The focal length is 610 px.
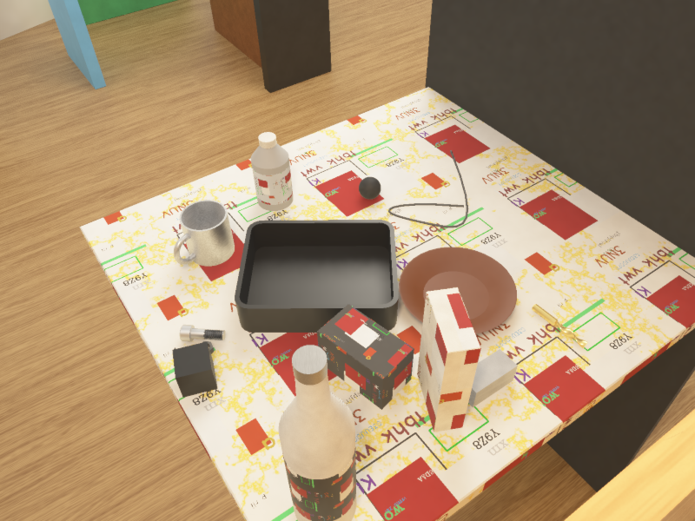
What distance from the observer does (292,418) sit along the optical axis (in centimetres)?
56.9

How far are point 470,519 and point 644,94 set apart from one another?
106.3cm

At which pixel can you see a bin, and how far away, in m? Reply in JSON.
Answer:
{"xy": [316, 273], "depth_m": 0.994}

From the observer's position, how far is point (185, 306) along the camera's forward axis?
0.954 metres

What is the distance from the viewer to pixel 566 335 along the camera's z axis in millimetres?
898

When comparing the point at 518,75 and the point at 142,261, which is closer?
the point at 142,261

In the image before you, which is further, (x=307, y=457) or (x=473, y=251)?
(x=473, y=251)

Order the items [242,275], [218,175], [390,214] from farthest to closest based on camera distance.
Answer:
[218,175] > [390,214] > [242,275]

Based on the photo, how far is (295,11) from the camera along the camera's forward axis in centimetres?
272.8

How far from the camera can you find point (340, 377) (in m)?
0.855

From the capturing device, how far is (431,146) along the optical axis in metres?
1.242

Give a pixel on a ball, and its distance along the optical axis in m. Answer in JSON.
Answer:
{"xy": [369, 187], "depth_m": 1.098}

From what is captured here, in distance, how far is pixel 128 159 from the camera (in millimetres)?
2564

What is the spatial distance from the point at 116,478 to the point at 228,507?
314mm

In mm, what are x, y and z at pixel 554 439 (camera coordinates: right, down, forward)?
(545, 472, 1594)

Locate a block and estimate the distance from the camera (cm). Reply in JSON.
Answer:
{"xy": [492, 376], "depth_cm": 81.2}

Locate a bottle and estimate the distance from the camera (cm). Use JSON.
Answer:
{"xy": [318, 444], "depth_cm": 56.6}

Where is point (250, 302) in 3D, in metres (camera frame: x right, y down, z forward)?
(-0.152, 0.066, 0.954)

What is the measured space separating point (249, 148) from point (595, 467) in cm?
180.6

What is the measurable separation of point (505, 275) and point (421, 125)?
46.6cm

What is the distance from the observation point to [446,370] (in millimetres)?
694
